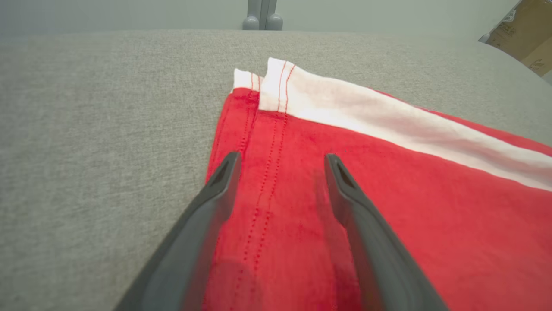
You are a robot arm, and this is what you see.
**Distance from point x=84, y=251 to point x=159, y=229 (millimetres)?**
24

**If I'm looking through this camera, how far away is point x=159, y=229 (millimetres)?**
78

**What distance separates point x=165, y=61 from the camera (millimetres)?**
133

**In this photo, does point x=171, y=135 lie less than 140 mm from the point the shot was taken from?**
yep

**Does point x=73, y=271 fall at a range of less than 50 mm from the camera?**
nope

